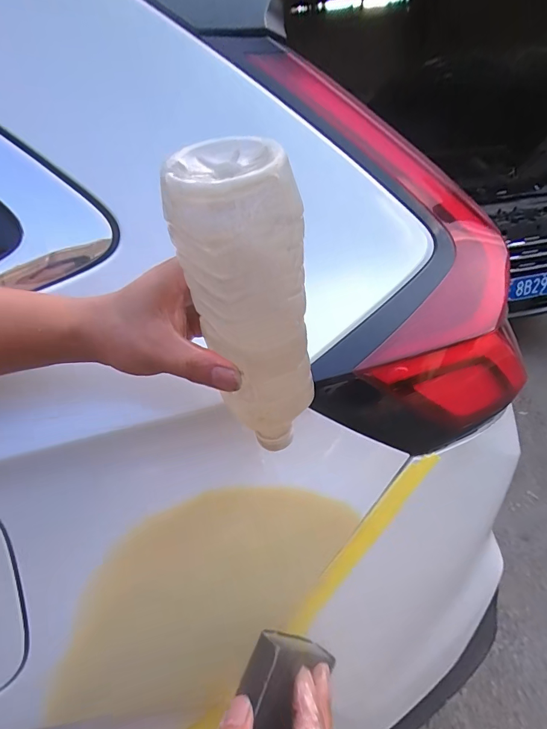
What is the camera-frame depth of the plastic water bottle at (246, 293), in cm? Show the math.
Edges: (186, 146), (288, 446)
True span across the view ≈ 19.7 cm
Span in the image = √((288 - 186)² + (446 - 146)²) = 317 px
Focal length ≈ 400 px
Depth = focal length · true span / span in the image = 400 · 19.7 / 317 = 24.9 cm
